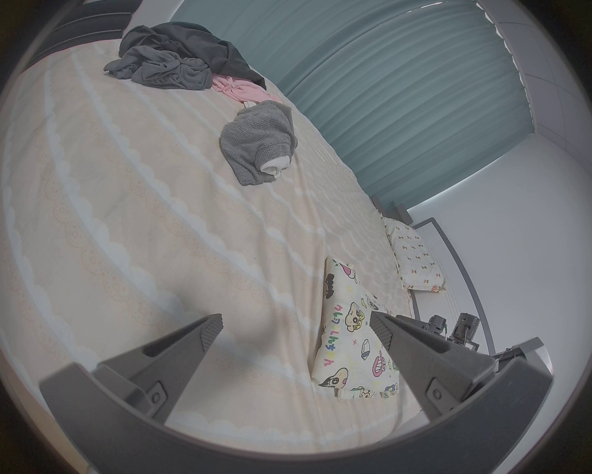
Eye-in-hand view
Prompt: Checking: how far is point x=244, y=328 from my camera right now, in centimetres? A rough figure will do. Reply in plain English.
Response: Seen from the camera, point x=244, y=328 lies at a depth of 14 cm.

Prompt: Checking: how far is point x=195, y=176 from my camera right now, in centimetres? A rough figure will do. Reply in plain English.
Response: Seen from the camera, point x=195, y=176 lies at a depth of 17 cm.

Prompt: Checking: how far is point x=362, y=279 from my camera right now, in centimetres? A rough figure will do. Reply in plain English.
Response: Seen from the camera, point x=362, y=279 lies at a depth of 39 cm.

